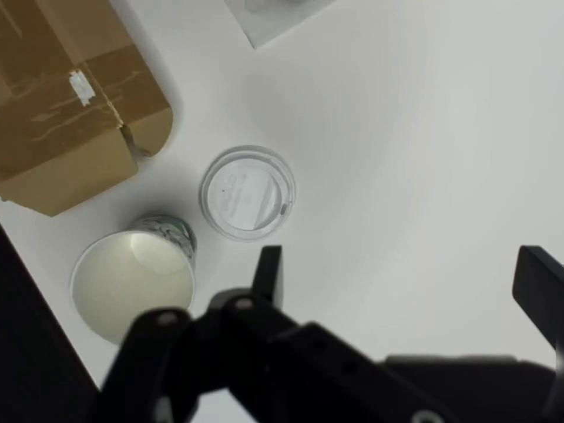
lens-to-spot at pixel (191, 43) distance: 14.8 in.
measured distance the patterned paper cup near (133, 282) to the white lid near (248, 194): 5.4 in.
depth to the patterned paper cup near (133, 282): 12.7 in.
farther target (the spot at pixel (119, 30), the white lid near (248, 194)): The white lid near (248, 194).
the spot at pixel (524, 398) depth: 3.2 in.
